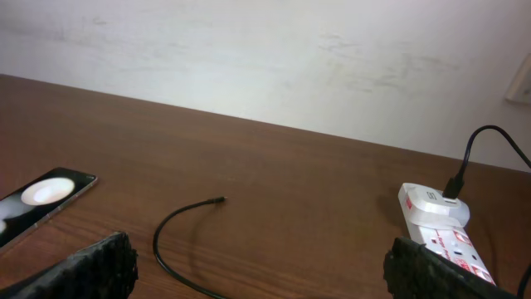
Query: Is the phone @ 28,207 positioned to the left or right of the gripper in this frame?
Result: left
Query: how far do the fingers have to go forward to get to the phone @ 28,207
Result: approximately 0.19 m
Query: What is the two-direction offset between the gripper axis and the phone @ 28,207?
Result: left 0.28 m and down 0.13 m
